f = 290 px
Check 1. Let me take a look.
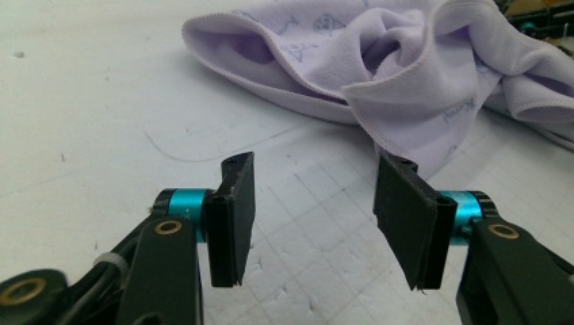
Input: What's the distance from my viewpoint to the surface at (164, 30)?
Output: 25.4 centimetres
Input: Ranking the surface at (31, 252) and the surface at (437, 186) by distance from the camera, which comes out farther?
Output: the surface at (437, 186)
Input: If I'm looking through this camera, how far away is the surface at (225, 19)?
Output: 20.5 centimetres
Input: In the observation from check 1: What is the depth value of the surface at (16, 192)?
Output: 13.6 centimetres
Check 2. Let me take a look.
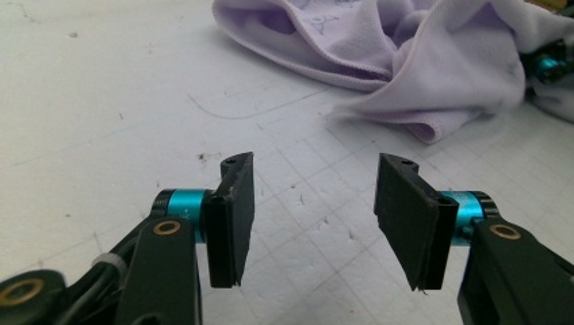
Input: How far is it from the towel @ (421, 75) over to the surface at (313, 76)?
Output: 7.9 centimetres
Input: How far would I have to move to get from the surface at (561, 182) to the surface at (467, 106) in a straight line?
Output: 7.8 centimetres
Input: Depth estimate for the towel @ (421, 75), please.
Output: 17.9 centimetres
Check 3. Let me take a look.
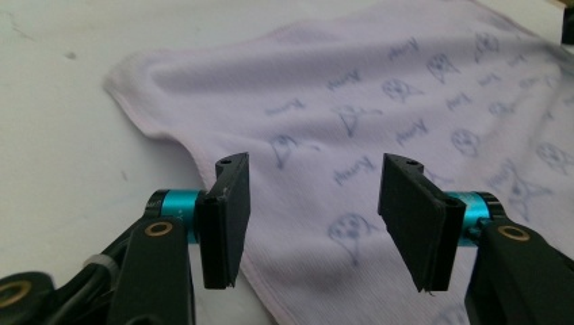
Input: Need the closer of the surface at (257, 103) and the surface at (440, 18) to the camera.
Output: the surface at (257, 103)
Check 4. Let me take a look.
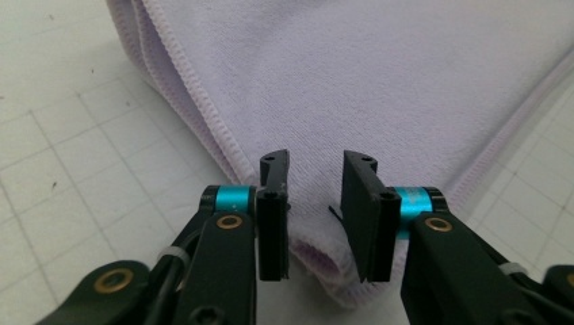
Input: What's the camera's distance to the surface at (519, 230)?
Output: 12.7 centimetres
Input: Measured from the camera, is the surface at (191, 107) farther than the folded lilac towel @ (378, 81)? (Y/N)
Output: N
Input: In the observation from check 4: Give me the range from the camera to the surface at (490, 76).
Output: 19.8 centimetres
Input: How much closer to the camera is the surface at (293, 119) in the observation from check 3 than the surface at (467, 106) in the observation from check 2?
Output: 3.3 centimetres
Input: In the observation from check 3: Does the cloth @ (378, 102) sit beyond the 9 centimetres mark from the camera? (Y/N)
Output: Y
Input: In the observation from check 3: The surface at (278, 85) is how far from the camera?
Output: 19.4 centimetres
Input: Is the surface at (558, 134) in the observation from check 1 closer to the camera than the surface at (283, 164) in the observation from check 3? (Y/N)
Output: N
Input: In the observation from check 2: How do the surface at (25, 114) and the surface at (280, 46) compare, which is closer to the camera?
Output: the surface at (25, 114)
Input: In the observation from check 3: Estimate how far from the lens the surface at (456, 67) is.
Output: 24.5 centimetres
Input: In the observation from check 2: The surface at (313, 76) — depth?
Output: 22.6 centimetres
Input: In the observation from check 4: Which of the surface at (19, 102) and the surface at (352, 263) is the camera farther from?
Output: the surface at (19, 102)
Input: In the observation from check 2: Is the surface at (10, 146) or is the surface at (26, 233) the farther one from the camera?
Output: the surface at (10, 146)
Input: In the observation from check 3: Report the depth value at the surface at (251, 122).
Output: 17.2 centimetres
